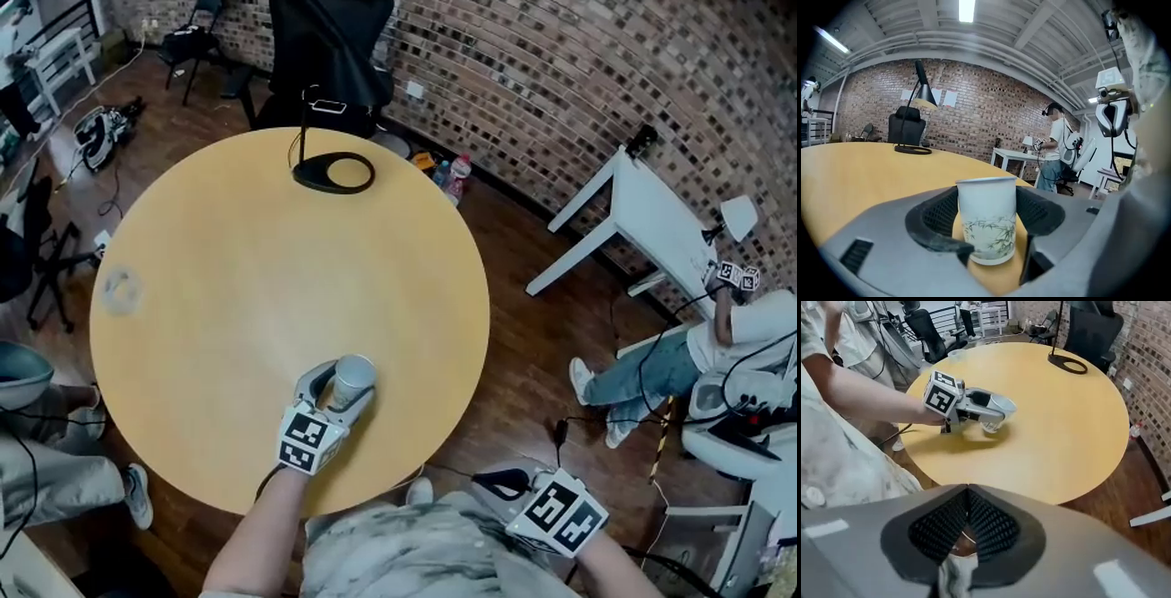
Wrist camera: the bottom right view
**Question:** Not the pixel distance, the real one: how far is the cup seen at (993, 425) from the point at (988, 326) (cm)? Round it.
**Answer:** about 404 centimeters

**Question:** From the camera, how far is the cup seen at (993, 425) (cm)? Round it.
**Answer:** about 34 centimeters

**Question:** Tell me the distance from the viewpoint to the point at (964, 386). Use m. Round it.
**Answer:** about 0.30 meters

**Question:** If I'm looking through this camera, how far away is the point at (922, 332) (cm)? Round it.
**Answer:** about 98 centimeters

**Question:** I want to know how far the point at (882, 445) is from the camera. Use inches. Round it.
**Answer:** about 48 inches

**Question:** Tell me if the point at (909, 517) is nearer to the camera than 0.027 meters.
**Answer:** no

